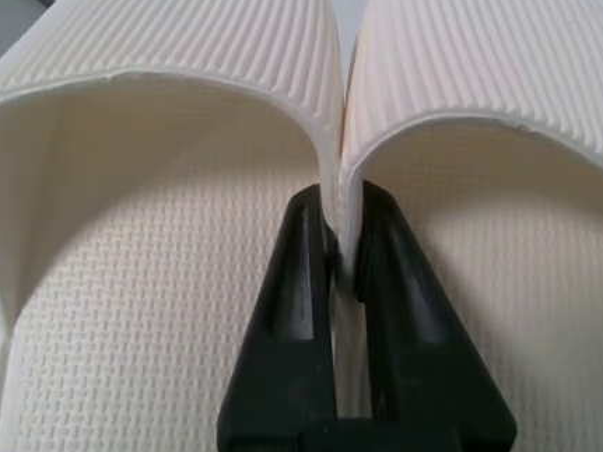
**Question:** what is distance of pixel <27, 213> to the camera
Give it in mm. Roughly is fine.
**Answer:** 198 mm.

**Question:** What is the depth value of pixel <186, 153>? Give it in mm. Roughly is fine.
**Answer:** 212 mm.

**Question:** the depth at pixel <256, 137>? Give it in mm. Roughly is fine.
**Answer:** 207 mm.

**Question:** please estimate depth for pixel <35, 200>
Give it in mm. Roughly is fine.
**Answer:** 199 mm.

